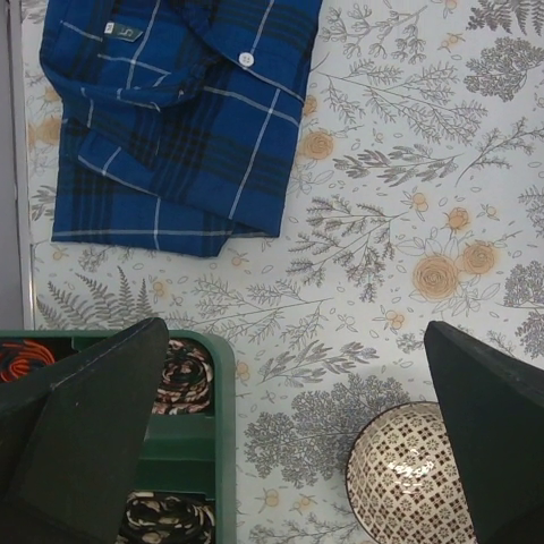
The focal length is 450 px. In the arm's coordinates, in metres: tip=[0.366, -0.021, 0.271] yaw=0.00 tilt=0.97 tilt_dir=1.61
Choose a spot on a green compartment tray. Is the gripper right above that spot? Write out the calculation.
Green compartment tray: pixel (188, 450)
Going straight down, the gripper lands at: (316, 322)
Offset right in the image: about -0.117 m
Offset up in the image: about -0.117 m
Image right, in the arm's axes = (cos(yaw), sin(yaw)) = (cos(0.00), sin(0.00)) = (1.000, 0.000)
Image up, in the arm's axes = (-sin(yaw), cos(yaw)) = (0.000, 1.000)
Move = offset right * image right + offset up * image up = -0.117 * (1.000, 0.000) + (-0.117) * (0.000, 1.000) = (-0.117, -0.117) m
Target = tip + move = (0.366, -0.021) + (-0.117, -0.117) = (0.249, -0.138) m
Distance to move = sqrt((-0.117)^2 + (-0.117)^2) = 0.165 m
Lined up (within 0.02 m)? 0.165 >= 0.02, so no
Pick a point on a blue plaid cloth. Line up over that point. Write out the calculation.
Blue plaid cloth: pixel (184, 91)
Going straight down, the gripper lands at: (316, 322)
Offset right in the image: about -0.111 m
Offset up in the image: about 0.194 m
Image right, in the arm's axes = (cos(yaw), sin(yaw)) = (cos(0.00), sin(0.00)) = (1.000, 0.000)
Image up, in the arm's axes = (-sin(yaw), cos(yaw)) = (0.000, 1.000)
Move = offset right * image right + offset up * image up = -0.111 * (1.000, 0.000) + 0.194 * (0.000, 1.000) = (-0.111, 0.194) m
Target = tip + move = (0.366, -0.021) + (-0.111, 0.194) = (0.255, 0.173) m
Distance to move = sqrt((-0.111)^2 + 0.194^2) = 0.224 m
Lined up already (within 0.02 m)? 0.224 >= 0.02, so no
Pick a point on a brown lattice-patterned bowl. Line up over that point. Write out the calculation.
Brown lattice-patterned bowl: pixel (402, 476)
Going straight down, the gripper lands at: (316, 322)
Offset right in the image: about 0.067 m
Offset up in the image: about -0.116 m
Image right, in the arm's axes = (cos(yaw), sin(yaw)) = (cos(0.00), sin(0.00)) = (1.000, 0.000)
Image up, in the arm's axes = (-sin(yaw), cos(yaw)) = (0.000, 1.000)
Move = offset right * image right + offset up * image up = 0.067 * (1.000, 0.000) + (-0.116) * (0.000, 1.000) = (0.067, -0.116) m
Target = tip + move = (0.366, -0.021) + (0.067, -0.116) = (0.433, -0.137) m
Distance to move = sqrt(0.067^2 + (-0.116)^2) = 0.134 m
Lined up already (within 0.02 m)? 0.134 >= 0.02, so no
